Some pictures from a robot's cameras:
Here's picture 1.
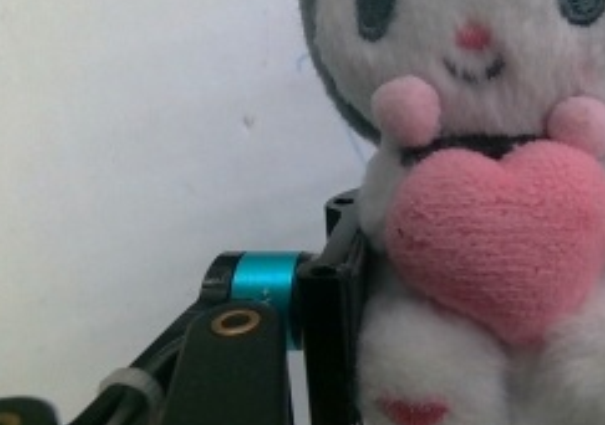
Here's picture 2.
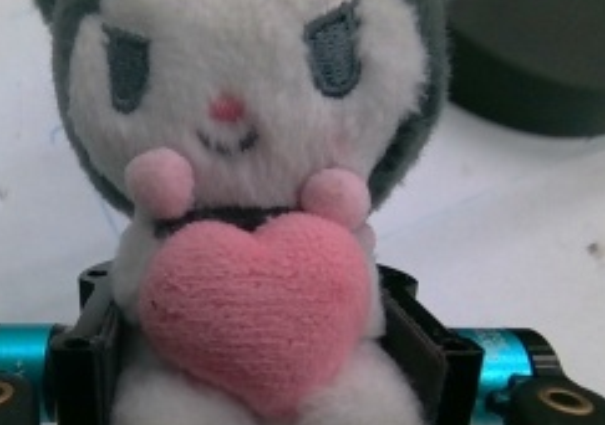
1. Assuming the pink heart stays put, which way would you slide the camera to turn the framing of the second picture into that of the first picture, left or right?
Left
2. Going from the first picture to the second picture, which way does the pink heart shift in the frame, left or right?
Left
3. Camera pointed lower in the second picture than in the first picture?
No
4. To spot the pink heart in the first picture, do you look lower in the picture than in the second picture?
No
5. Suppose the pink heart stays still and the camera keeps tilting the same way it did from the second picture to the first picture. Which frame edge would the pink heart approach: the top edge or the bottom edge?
The top edge
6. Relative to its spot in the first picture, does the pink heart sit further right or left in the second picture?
Left
